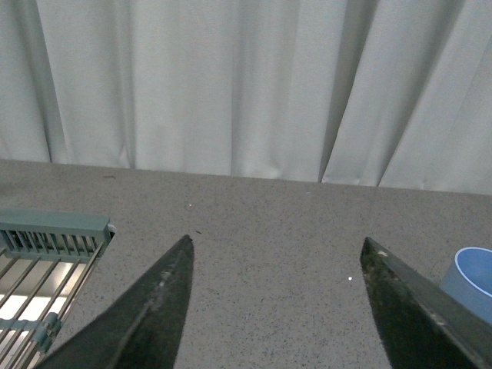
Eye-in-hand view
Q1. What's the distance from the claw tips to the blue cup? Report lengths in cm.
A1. My estimate: 31.2 centimetres.

